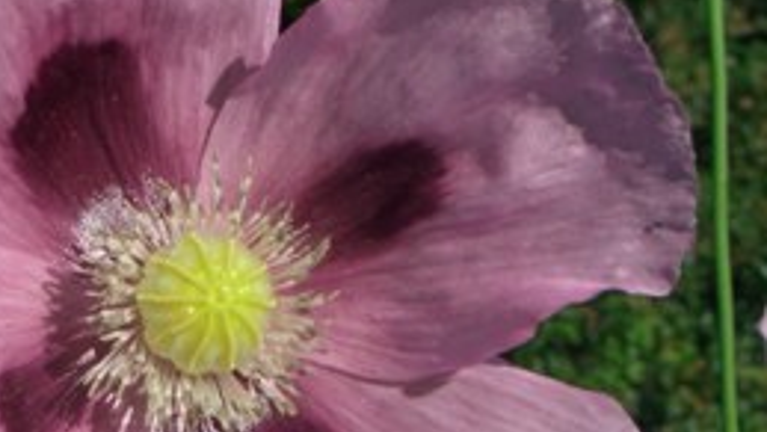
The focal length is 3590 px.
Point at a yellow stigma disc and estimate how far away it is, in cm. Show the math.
Location: (205, 303)
Endpoints: (199, 235), (208, 371)
Size in pixels = √((208 - 199)² + (371 - 235)²) = 136 px
Real size ≈ 1.6 cm
Depth = focal length × real size / size in pixels = 3590 × 1.6 / 136 = 42.2 cm
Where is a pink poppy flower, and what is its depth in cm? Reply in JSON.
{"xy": [226, 312], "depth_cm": 41.5}
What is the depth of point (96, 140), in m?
0.41
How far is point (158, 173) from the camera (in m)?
0.42
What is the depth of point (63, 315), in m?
0.41
